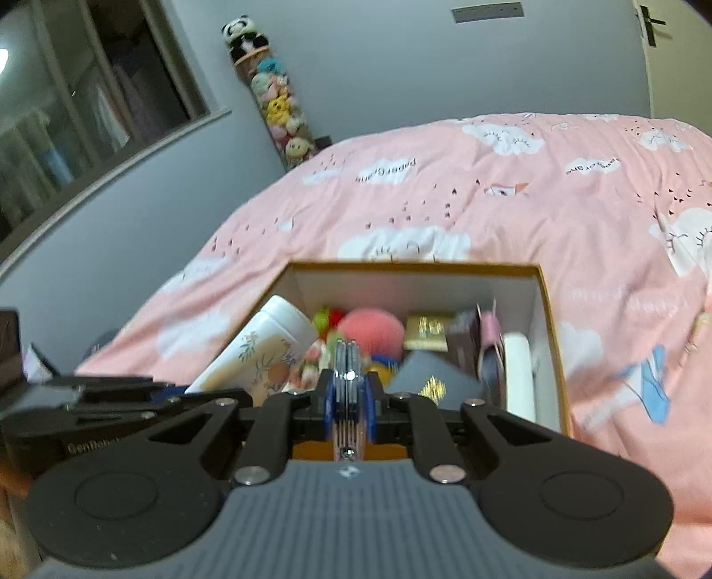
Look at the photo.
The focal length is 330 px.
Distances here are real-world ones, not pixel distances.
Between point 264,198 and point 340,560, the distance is 41.7 in.
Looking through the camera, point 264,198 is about 39.2 in away.
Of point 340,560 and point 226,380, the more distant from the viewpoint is point 226,380.
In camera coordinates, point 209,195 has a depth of 68.0 in.
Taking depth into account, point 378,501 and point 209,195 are 77.5 in apart.
